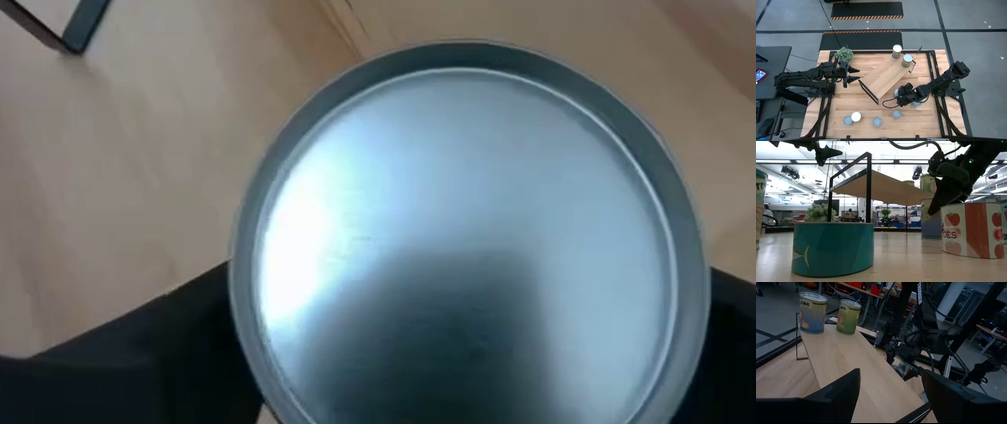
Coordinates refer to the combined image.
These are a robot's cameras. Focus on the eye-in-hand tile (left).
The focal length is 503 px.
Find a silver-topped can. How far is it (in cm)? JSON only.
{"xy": [468, 293], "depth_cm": 7.5}
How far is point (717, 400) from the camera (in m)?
0.074
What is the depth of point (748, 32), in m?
0.189
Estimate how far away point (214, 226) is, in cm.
17.4
